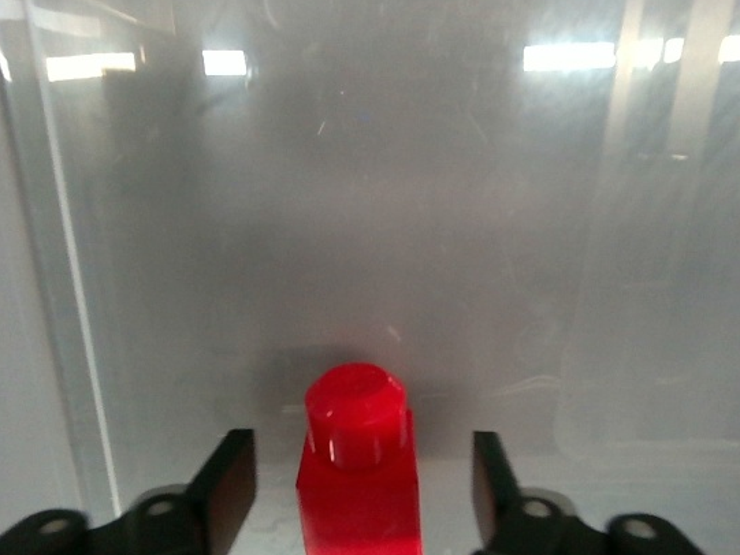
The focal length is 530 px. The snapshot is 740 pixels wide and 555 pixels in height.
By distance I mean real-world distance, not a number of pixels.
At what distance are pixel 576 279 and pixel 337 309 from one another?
2.70 inches

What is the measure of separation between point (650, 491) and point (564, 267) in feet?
0.290

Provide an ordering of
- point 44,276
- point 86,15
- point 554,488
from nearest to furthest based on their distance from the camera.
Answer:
point 86,15 → point 44,276 → point 554,488

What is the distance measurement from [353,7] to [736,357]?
14.8 cm

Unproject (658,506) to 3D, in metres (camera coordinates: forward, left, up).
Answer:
(0.174, -0.098, -0.078)

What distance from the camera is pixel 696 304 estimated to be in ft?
0.489

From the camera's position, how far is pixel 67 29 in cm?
13.0

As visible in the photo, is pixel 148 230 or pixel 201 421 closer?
pixel 148 230

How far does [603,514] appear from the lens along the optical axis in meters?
0.176

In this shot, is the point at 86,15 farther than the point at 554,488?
No

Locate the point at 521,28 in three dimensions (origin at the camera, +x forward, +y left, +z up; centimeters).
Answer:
(12.6, -3.7, 6.0)

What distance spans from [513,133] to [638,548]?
0.097m

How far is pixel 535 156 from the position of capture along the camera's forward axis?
0.447ft

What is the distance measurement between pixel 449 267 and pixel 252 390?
0.230 feet

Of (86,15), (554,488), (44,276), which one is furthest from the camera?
(554,488)

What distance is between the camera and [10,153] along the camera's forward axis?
14.1 centimetres

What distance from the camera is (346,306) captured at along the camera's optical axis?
0.152 meters

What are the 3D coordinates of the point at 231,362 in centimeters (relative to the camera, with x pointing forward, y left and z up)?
(15.9, 4.1, -2.5)

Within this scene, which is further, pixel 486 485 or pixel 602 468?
pixel 602 468

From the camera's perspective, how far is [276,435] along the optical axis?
168 mm

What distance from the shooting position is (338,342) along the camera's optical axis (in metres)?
0.156

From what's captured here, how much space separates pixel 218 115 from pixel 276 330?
6.1cm

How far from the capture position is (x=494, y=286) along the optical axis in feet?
0.488
